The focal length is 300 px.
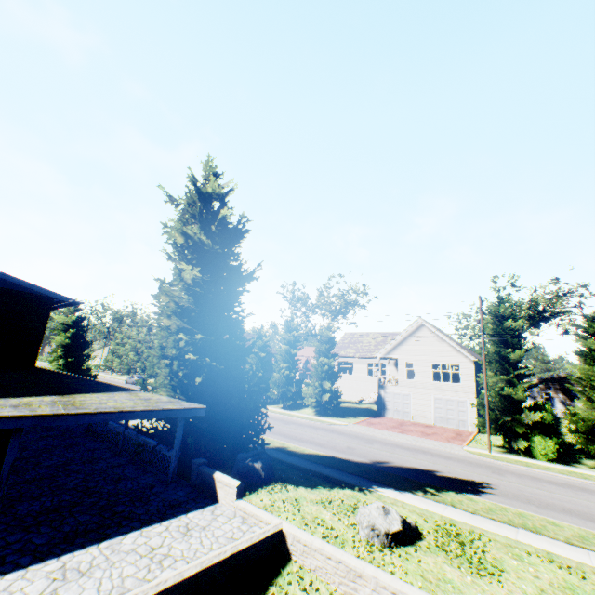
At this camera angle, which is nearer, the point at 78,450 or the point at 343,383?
the point at 78,450

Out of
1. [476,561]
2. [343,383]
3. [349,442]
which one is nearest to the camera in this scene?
[476,561]

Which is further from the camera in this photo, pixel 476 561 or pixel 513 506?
pixel 513 506

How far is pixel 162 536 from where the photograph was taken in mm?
8250

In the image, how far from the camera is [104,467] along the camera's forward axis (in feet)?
42.6

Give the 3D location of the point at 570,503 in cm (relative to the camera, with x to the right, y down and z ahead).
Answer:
(1233, 931, 1345)

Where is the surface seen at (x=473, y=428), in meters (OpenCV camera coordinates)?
(16.99, 12.60, 28.69)

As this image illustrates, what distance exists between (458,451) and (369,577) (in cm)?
1846

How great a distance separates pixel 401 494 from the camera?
41.2 feet

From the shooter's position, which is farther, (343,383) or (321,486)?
(343,383)

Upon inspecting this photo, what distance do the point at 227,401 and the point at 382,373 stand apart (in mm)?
39976

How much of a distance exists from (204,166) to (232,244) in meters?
4.02

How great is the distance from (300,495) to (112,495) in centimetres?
686

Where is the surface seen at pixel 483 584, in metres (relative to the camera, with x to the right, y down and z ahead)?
(4.80, 7.38, 7.66)

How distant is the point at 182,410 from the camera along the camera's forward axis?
11938 mm

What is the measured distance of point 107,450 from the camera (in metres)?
15.3

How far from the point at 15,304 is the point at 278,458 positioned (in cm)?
1397

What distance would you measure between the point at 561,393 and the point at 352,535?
179ft

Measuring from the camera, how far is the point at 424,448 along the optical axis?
2178cm

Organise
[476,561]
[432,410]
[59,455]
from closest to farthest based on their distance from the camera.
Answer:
[476,561]
[59,455]
[432,410]

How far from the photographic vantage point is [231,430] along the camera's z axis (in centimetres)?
1377

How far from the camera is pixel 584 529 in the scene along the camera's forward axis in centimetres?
1073

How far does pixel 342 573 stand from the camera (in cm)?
745
